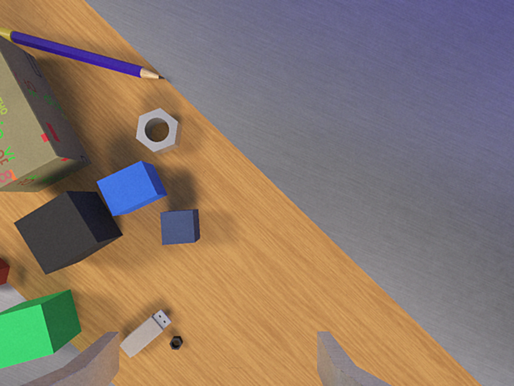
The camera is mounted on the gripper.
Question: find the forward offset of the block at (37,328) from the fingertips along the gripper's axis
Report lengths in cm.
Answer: 12.4 cm

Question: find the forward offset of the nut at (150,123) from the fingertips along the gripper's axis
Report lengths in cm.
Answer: 15.1 cm

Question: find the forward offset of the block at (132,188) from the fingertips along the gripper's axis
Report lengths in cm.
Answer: 13.2 cm

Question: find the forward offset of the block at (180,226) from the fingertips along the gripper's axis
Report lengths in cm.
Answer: 13.5 cm

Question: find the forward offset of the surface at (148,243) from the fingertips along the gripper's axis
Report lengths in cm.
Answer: 16.1 cm

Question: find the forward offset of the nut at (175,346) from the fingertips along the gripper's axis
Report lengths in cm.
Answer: 15.9 cm

